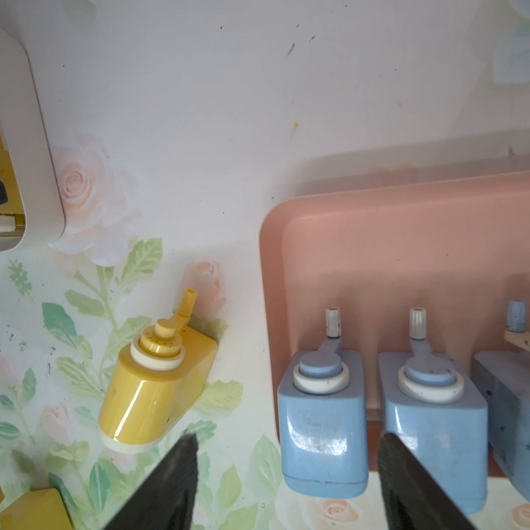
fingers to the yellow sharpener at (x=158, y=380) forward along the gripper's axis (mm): 82
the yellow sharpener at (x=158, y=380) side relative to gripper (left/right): left
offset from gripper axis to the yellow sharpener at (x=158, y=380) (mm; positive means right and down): [-85, 55]
